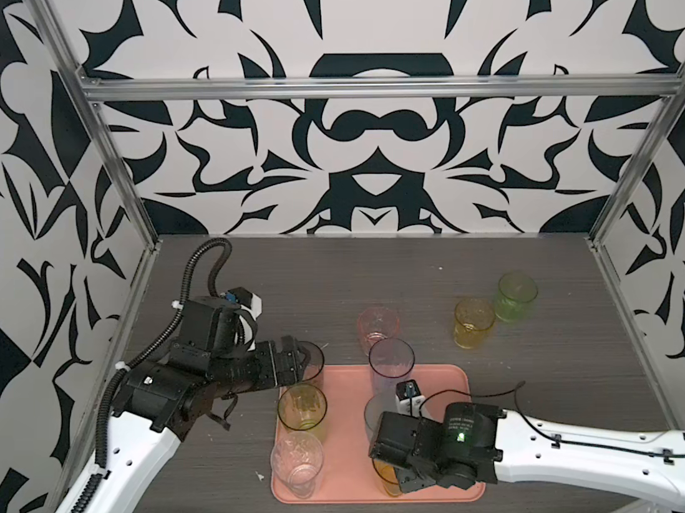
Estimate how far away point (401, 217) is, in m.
1.250
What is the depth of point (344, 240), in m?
1.276
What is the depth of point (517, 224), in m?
1.273
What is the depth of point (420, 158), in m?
1.115
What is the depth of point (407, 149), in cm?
109.5
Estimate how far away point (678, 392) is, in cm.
98.2
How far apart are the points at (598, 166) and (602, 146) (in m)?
0.061
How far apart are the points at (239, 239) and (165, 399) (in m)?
0.807
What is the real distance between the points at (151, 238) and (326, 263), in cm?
46.9
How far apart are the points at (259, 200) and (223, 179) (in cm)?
9.9
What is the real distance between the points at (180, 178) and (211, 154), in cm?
11.9
